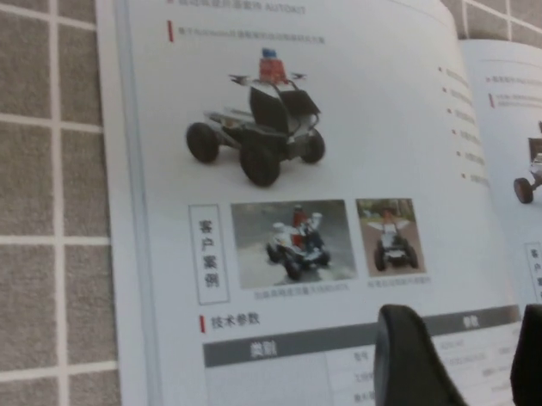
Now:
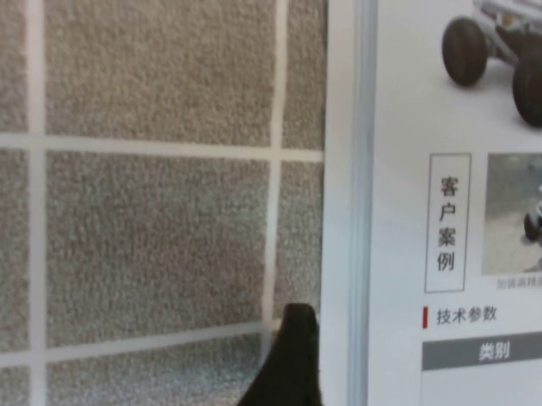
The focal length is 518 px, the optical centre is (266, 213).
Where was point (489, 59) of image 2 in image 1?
[220, 146]
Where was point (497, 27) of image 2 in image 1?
[223, 127]
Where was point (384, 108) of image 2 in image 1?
[149, 181]
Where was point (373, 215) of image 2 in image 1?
[150, 255]
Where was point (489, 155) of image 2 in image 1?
[231, 205]
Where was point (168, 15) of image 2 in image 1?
out of view
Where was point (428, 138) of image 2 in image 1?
[186, 199]
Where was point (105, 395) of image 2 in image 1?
out of view
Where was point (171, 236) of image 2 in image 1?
out of view
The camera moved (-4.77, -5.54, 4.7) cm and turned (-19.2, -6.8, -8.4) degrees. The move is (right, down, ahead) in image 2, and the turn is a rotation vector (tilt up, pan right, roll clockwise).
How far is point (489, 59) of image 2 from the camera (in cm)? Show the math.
Match in image 1: (220, 146)
Lens distortion: small
Without the rotation = (220, 146) rotated by (19.2, 6.8, 8.4) degrees = (305, -47)
Shift in x = 305 − 489 = -184 px
Pixels from centre = 305 − 266 = 39 px
Depth = (focal length × move right − pixels from centre × move ahead) / shift = (518 × (-4.77) − 39 × 4.7) / (-184) = (-2470.86 − 183.3) / (-184) = -2654.16 / (-184) = 14.4 cm
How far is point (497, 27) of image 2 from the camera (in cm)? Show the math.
Match in image 1: (223, 127)
Lens distortion: small
Without the rotation = (223, 127) rotated by (19.2, 6.8, 8.4) degrees = (312, -71)
Shift in x = 312 − 497 = -185 px
Pixels from centre = 312 − 266 = 46 px
Depth = (focal length × move right − pixels from centre × move ahead) / shift = (518 × (-4.77) − 46 × 4.7) / (-185) = (-2470.86 − 216.2) / (-185) = -2687.06 / (-185) = 14.5 cm
